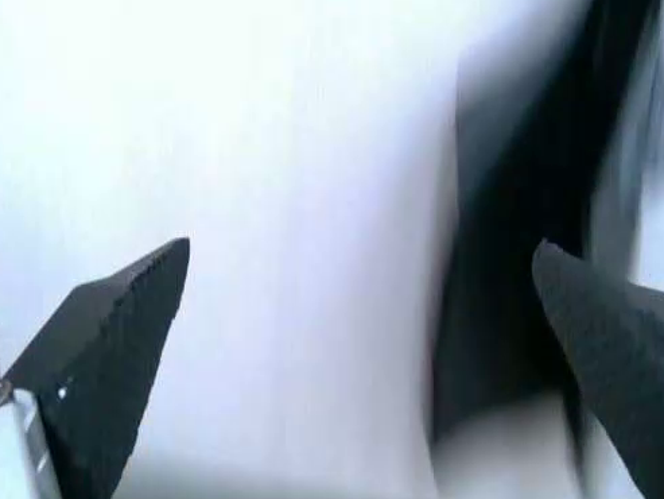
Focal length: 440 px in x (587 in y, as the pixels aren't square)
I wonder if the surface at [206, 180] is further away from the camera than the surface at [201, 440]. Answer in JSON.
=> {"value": false}
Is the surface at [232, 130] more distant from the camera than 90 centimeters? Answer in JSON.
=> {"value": false}
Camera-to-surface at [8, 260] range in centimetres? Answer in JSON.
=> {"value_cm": 47.8}
